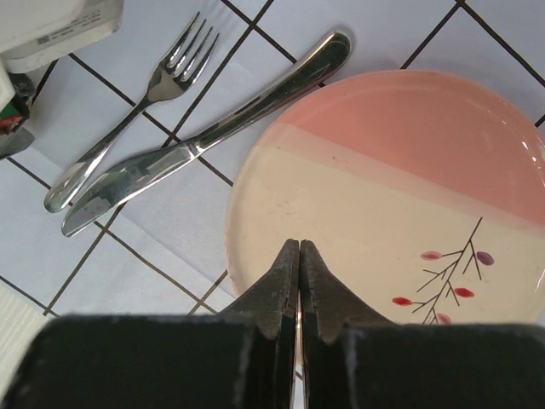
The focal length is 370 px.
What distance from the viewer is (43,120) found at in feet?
0.805

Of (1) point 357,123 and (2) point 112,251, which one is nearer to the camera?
(1) point 357,123

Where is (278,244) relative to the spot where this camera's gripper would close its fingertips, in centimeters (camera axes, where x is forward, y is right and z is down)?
(8.8, -0.7, 0.9)

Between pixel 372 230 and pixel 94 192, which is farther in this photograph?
pixel 94 192

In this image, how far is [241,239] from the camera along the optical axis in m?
0.236

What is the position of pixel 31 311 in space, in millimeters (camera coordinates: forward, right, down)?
(286, -178, 79)

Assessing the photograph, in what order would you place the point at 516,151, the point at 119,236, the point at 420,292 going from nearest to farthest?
the point at 516,151 → the point at 420,292 → the point at 119,236

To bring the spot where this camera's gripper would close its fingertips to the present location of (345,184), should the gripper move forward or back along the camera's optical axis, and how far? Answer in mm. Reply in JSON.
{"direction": "forward", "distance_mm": 72}

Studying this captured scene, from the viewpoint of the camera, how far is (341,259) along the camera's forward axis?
23.4 centimetres

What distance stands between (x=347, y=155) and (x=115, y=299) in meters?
0.194

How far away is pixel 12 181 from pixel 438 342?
11.74 inches

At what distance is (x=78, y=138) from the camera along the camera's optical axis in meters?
0.245

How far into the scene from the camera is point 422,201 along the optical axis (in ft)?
0.713

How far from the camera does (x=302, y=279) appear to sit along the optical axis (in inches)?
3.93

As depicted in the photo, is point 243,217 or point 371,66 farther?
point 243,217

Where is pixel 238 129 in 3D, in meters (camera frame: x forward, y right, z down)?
(0.228, -0.020, -0.046)

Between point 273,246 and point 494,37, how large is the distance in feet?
0.583

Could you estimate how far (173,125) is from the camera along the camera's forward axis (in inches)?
9.23

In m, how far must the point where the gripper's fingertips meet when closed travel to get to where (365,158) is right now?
0.091

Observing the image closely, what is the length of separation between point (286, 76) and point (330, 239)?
0.338 feet

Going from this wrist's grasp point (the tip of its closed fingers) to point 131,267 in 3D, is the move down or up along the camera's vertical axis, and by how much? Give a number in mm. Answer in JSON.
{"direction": "down", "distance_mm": 27}

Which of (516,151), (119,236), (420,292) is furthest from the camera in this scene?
(119,236)

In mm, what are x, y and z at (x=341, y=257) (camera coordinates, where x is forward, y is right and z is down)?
(234, 44, 34)

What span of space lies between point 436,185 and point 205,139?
0.144m

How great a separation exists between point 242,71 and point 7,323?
0.846ft

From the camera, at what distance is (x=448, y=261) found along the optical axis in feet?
0.737

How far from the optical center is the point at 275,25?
0.691 feet
